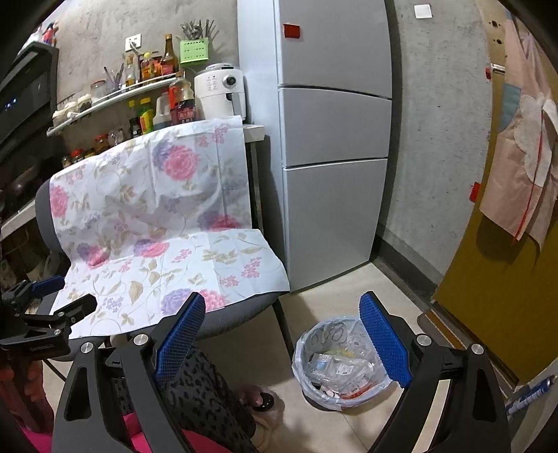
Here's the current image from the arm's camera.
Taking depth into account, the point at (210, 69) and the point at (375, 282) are 129.6 cm apart.
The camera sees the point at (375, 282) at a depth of 104.8 cm.
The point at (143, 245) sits 62.6 cm from the camera.
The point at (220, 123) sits 59.2 cm from the camera.
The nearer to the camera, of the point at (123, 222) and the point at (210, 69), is the point at (123, 222).
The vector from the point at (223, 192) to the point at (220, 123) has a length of 22.7 cm.
